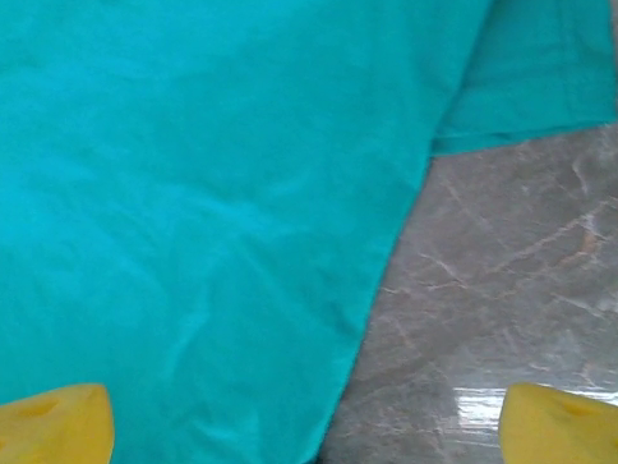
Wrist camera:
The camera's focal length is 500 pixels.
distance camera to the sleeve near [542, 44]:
6 inches.
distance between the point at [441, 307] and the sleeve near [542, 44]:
4 inches.
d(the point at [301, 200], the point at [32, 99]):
7 inches.
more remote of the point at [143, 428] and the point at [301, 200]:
The point at [143, 428].
